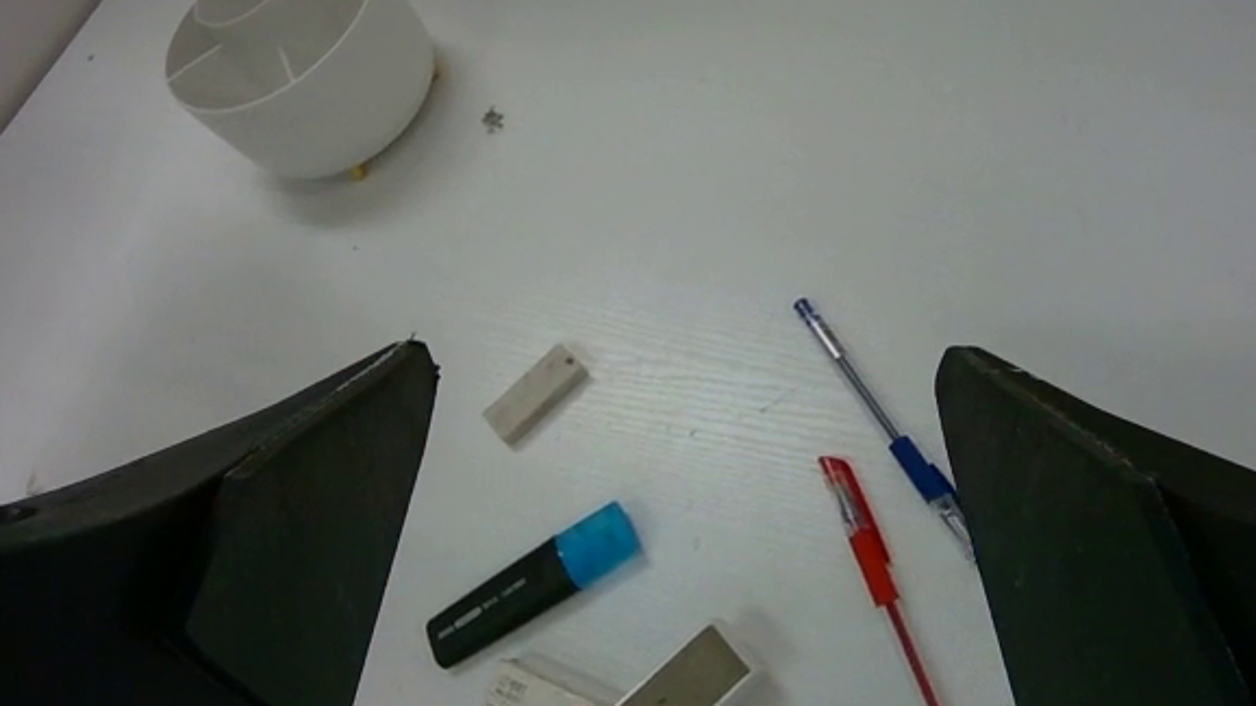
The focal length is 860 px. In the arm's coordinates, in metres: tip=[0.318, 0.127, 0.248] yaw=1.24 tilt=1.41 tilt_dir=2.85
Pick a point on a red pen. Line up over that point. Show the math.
Red pen: pixel (863, 531)
Where the gripper would land: (852, 597)
Gap right in the picture ≈ 0.008 m
Gap up in the picture ≈ 0.025 m
Picture right, in the arm's axes = (cos(yaw), sin(yaw)) = (cos(1.24), sin(1.24)) = (0.325, 0.946)
Picture up, in the arm's axes = (-sin(yaw), cos(yaw)) = (-0.946, 0.325)
Move = gap right × picture right + gap up × picture up = 0.008 × (0.325, 0.946) + 0.025 × (-0.946, 0.325) = (-0.021, 0.016) m
Goal = tip + move = (0.318, 0.127) + (-0.021, 0.016) = (0.297, 0.143) m
Distance to move = √((-0.021)² + 0.016²) = 0.026 m
Lined up before the move (within 0.02 m)? 0.026 ≥ 0.02, so no
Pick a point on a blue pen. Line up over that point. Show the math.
Blue pen: pixel (926, 476)
Where the gripper would land: (852, 597)
Gap right in the picture ≈ 0.036 m
Gap up in the picture ≈ 0.045 m
Picture right, in the arm's axes = (cos(yaw), sin(yaw)) = (cos(1.24), sin(1.24)) = (0.325, 0.946)
Picture up, in the arm's axes = (-sin(yaw), cos(yaw)) = (-0.946, 0.325)
Move = gap right × picture right + gap up × picture up = 0.036 × (0.325, 0.946) + 0.045 × (-0.946, 0.325) = (-0.031, 0.049) m
Goal = tip + move = (0.318, 0.127) + (-0.031, 0.049) = (0.287, 0.176) m
Distance to move = √((-0.031)² + 0.049²) = 0.058 m
Lined up before the move (within 0.02 m)? 0.058 ≥ 0.02, so no
